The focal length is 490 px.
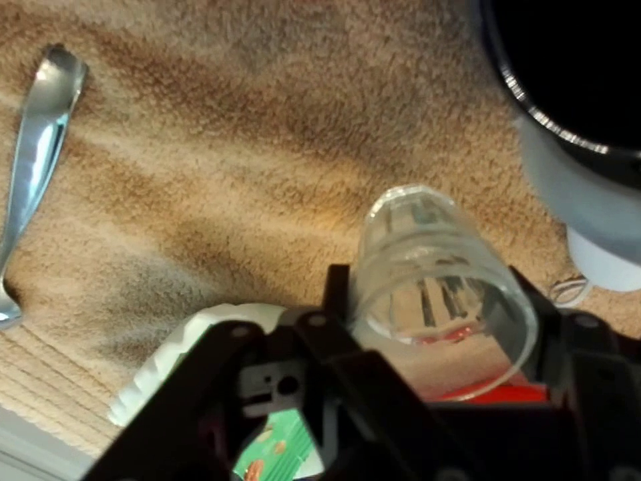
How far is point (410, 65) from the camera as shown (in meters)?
0.178

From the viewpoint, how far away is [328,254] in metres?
0.246

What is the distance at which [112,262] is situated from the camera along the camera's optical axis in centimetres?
26.2

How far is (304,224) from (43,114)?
11.8 centimetres

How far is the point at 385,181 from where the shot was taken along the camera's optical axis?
8.40 inches

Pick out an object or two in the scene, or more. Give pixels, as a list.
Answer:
- glass cup (426, 256)

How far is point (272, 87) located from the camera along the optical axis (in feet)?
0.614

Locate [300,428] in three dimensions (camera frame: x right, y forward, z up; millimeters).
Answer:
(-11, 271, -104)

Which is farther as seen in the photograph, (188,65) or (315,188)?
(315,188)

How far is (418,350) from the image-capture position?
0.554 feet

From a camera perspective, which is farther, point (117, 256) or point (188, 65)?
point (117, 256)

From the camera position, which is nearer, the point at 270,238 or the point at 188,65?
the point at 188,65

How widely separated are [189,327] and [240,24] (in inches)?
5.10

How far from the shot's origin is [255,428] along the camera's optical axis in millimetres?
118

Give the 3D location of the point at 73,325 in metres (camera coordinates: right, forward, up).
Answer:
(-0.150, 0.301, -0.052)

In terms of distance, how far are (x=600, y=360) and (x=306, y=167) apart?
0.140 m

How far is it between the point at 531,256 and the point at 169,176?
0.175 meters

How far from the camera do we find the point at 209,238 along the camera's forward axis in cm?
24.3
